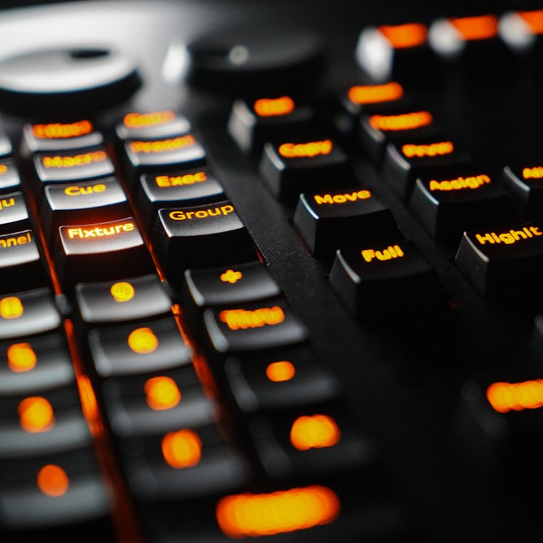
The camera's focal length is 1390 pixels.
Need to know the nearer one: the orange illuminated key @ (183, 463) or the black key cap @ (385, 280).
The orange illuminated key.

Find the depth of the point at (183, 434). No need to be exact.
~7 in.

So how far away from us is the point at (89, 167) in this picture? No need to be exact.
~11 in.

